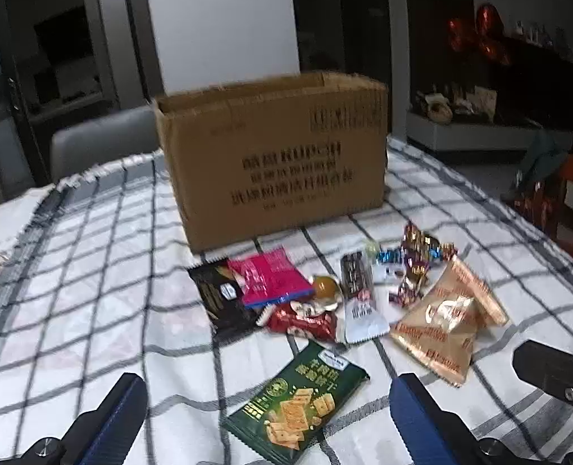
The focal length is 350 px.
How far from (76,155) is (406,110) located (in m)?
2.499

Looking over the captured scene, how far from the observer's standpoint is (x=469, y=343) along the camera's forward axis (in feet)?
0.688

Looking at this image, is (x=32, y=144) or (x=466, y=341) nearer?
(x=466, y=341)

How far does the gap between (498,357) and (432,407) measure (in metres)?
0.182

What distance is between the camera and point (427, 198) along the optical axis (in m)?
0.436

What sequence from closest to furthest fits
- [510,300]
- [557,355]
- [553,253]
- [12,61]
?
[557,355], [510,300], [553,253], [12,61]

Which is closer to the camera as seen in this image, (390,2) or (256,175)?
(256,175)

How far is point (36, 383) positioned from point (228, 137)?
0.930ft

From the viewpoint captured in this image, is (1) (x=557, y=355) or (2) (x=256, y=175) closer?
(1) (x=557, y=355)

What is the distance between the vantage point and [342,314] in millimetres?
270

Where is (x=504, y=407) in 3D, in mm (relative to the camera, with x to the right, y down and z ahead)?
(150, 110, 177)

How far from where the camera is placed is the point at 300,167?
1.146 ft

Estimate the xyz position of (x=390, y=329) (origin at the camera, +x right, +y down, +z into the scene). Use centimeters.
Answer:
(7.8, 7.0, 24.0)

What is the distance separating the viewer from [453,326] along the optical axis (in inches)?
8.32

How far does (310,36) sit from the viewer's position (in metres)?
3.417

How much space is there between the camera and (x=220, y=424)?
194 mm

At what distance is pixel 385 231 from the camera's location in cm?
37.4

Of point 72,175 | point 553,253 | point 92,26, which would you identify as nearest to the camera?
point 553,253

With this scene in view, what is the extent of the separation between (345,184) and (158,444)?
31.1 centimetres

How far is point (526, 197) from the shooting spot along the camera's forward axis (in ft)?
1.723

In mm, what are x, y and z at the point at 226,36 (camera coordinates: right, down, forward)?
(-241, -854, 1298)

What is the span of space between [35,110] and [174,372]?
406.9 cm

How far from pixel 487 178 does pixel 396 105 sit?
97.8 cm
